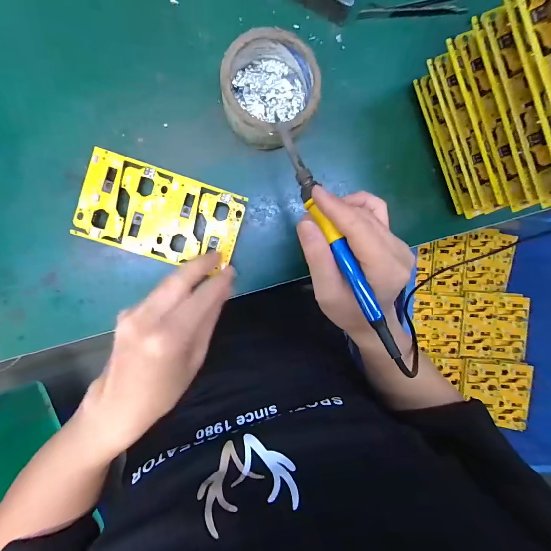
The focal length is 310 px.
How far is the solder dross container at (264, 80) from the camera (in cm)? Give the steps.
Endpoints: (270, 26), (270, 149)
Real size ≈ 11.1 cm
Apparent size = 149 − 26 = 123 px
Distance from the camera = focal length × real size ÷ apparent size = 310 × 11.1 ÷ 123 = 28.0 cm
